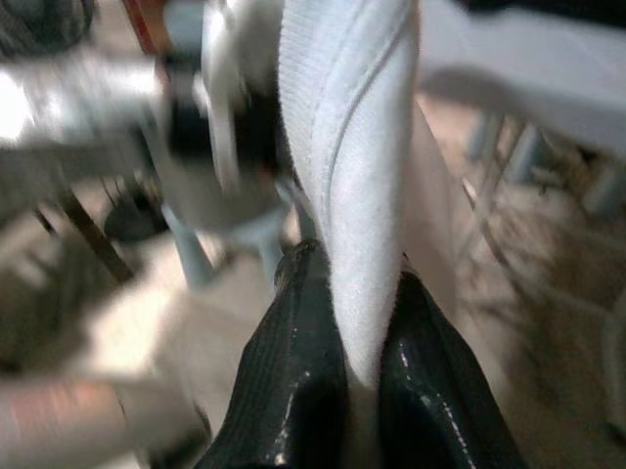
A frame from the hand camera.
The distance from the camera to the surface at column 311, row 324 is 6.1cm.
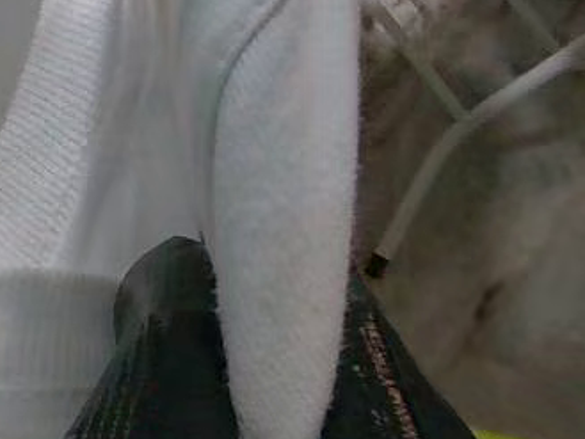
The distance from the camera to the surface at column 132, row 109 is 9.9cm.
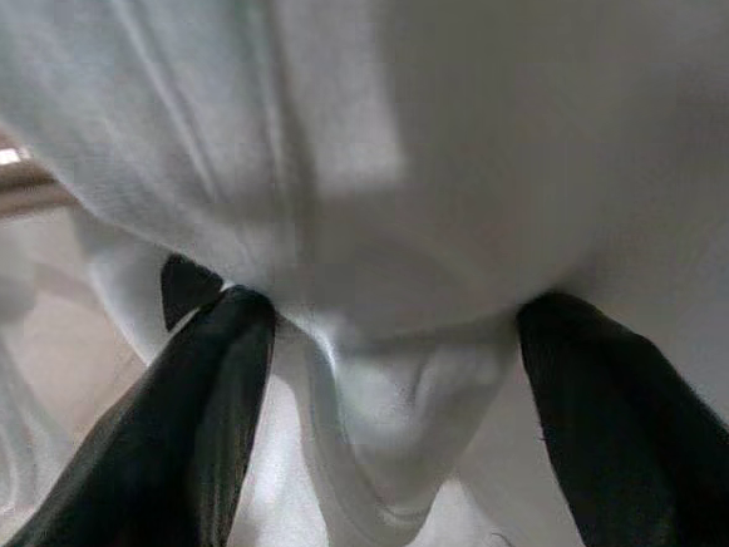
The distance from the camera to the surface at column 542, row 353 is 8.1cm.
